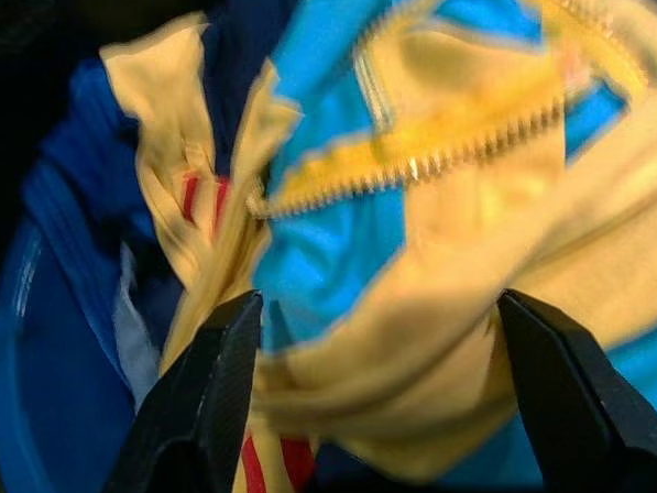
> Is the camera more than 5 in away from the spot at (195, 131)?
yes
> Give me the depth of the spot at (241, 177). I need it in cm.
Depth: 14.1 cm.
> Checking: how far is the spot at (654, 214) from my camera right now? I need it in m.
Maybe 0.105 m.
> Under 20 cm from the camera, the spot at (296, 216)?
yes
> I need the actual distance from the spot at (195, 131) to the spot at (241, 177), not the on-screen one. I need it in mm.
Roughly 58 mm.
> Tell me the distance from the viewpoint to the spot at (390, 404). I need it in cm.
Looks like 10.2 cm.
